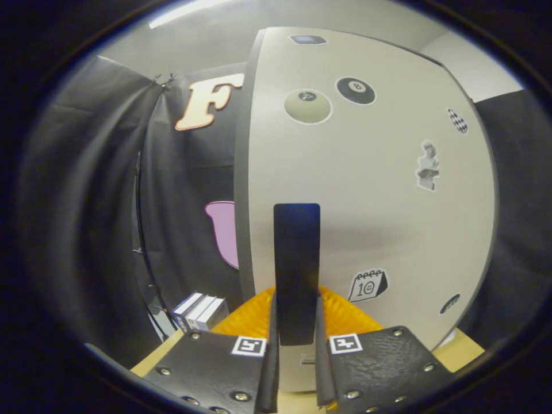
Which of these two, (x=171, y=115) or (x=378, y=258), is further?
(x=171, y=115)

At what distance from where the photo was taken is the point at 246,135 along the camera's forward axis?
0.507 ft

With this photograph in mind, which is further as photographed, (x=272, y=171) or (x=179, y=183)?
(x=179, y=183)

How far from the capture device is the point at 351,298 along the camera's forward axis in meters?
0.150

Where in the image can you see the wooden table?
(463, 351)

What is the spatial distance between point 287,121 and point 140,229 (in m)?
0.776

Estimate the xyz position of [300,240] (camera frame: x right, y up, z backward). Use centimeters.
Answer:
(1.5, -2.4, -11.8)

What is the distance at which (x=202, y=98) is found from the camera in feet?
2.031

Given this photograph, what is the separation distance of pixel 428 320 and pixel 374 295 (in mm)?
141

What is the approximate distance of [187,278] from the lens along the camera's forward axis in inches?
25.60

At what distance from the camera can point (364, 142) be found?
5.73 inches

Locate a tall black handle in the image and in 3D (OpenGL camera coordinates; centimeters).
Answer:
(296,269), at (1.3, -4.8, -11.9)

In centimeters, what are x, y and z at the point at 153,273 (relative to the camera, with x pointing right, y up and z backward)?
(-53.5, -31.1, -63.6)

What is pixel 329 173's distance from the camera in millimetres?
150

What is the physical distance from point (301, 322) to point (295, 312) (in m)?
0.013

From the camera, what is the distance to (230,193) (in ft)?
2.047

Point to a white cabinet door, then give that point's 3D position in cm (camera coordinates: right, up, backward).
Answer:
[374,190], at (8.4, 1.7, -14.7)

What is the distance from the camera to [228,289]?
2.079 feet

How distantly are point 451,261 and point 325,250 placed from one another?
0.172m

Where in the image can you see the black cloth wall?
(98, 201)

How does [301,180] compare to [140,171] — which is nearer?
[301,180]
